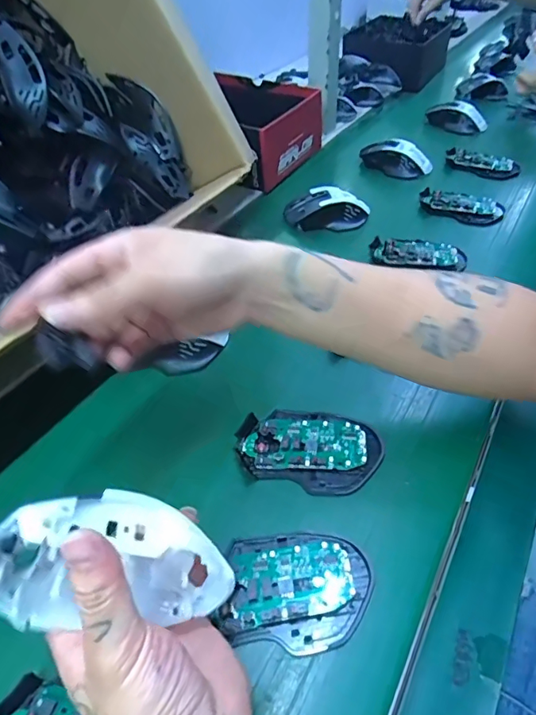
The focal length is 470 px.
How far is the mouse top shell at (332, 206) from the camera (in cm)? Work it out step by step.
Edge pixels: (283, 210), (370, 210)
Physical size ≈ 11.6 cm
Size in pixels = 370 − 283 = 87 px
Distance from the camera = focal length × physical size / size in pixels = 470 × 11.6 / 87 = 62.7 cm
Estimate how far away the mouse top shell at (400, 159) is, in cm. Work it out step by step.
Edge pixels: (359, 151), (432, 169)
Physical size ≈ 11.9 cm
Size in pixels = √((432 − 359)² + (169 − 151)²) = 75 px
Distance from the camera = focal length × physical size / size in pixels = 470 × 11.9 / 75 = 74.6 cm
